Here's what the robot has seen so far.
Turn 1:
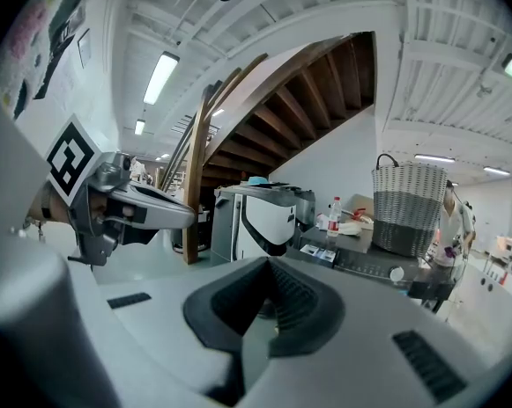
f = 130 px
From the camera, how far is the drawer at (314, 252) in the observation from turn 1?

~0.60m

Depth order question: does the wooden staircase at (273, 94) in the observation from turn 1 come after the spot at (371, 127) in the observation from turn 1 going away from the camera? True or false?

false

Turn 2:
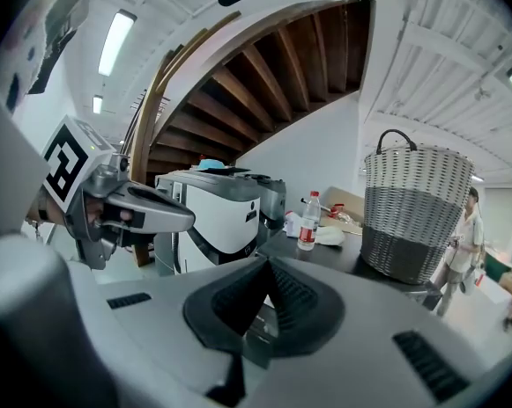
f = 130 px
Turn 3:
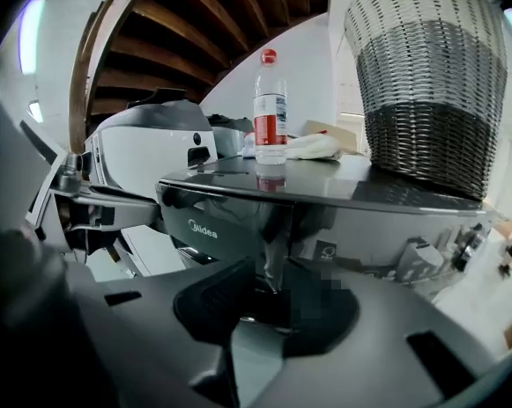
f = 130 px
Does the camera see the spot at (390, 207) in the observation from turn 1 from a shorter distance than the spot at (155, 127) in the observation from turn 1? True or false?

true

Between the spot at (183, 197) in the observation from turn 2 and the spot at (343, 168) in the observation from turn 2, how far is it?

~1.76m

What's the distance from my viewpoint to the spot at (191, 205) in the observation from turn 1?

~1.51m

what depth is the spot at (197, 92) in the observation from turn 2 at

~0.84m

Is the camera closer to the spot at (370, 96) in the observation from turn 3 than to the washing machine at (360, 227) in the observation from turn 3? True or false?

false

